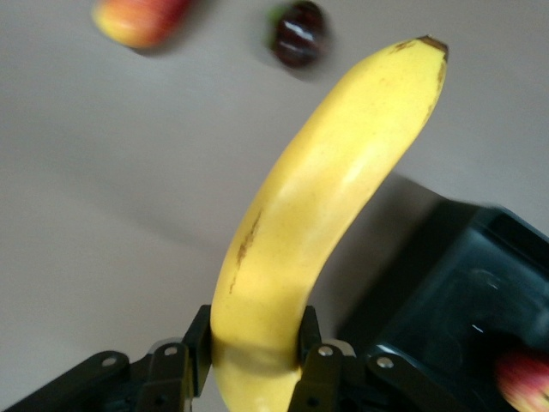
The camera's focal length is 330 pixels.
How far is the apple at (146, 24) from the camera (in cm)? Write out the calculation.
True size ≈ 7.7 cm
Edges: (96, 24), (178, 24)
Size in the image = 178 - 96 = 82 px
Distance from the camera = focal length * true size / size in the image = 330 * 7.7 / 82 = 31.0 cm
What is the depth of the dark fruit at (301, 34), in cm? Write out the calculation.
True size ≈ 4.8 cm
Edges: (274, 34), (326, 34)
Size in the image = 326 - 274 = 52 px
Distance from the camera = focal length * true size / size in the image = 330 * 4.8 / 52 = 30.5 cm
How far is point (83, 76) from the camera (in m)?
0.36
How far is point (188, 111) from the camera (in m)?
0.37
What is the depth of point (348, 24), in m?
0.35
